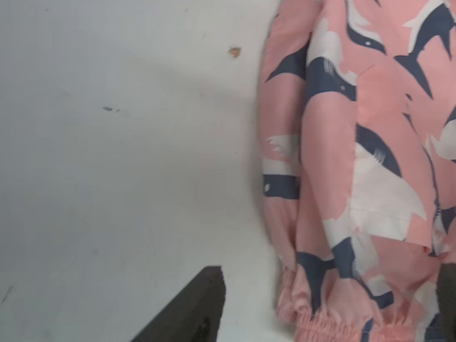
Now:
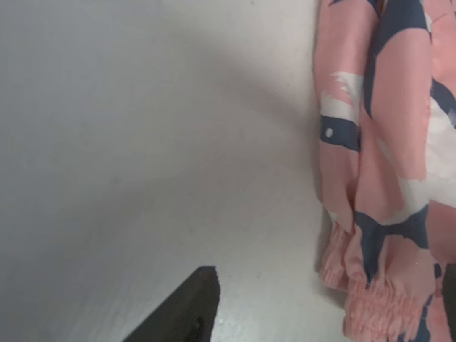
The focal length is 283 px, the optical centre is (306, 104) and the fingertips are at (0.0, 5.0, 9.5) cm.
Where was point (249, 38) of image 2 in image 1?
[199, 123]
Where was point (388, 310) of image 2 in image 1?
[331, 338]
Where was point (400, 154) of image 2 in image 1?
[318, 199]
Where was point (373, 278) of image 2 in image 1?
[317, 310]
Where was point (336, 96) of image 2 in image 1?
[270, 157]
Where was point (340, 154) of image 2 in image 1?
[278, 204]
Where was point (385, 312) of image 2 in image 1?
[329, 340]
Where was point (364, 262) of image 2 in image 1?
[311, 296]
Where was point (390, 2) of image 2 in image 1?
[308, 72]
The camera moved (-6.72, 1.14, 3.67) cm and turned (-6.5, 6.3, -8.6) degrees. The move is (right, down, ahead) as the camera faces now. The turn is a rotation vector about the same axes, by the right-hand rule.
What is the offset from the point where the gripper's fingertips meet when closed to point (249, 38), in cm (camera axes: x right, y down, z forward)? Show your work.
In image 1: (199, 123)
Lens distortion: small
Without the rotation = (199, 123) rotated by (6.5, -6.3, 8.6) degrees = (162, 72)
Disparity in x = 162 - 249 = -87 px
Pixels from centre = 162 - 306 = -144 px
Depth = (focal length · move right - pixels from centre · move ahead) / disparity = (283 · (-6.72) - (-144) · 3.67) / (-87) = (-1901.76 - (-528.48)) / (-87) = -1373.28 / (-87) = 15.8 cm
Right of the camera ≈ -3.2 cm
Down from the camera ≈ -3.4 cm
Offset = (right, down, depth) - fingertips = (-3.2, -3.4, 15.8) - (0.0, 5.0, 9.5) = (-3.2, -8.4, 6.3) cm
Would closing now pinch that exact spot? no
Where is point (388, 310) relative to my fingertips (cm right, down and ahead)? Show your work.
In image 1: (331, 338)
Lens distortion: small
Without the rotation = (331, 338) rotated by (6.5, -6.3, 8.6) degrees = (269, 288)
Disparity in x = 269 - 388 = -119 px
Pixels from centre = 269 - 306 = -37 px
Depth = (focal length · move right - pixels from centre · move ahead) / disparity = (283 · (-6.72) - (-37) · 3.67) / (-119) = (-1901.76 - (-135.79)) / (-119) = -1765.97 / (-119) = 14.8 cm
Right of the camera ≈ 4.3 cm
Down from the camera ≈ 10.1 cm
Offset = (right, down, depth) - fingertips = (4.3, 10.1, 14.8) - (0.0, 5.0, 9.5) = (4.3, 5.1, 5.3) cm
Would closing now pinch that exact spot? no
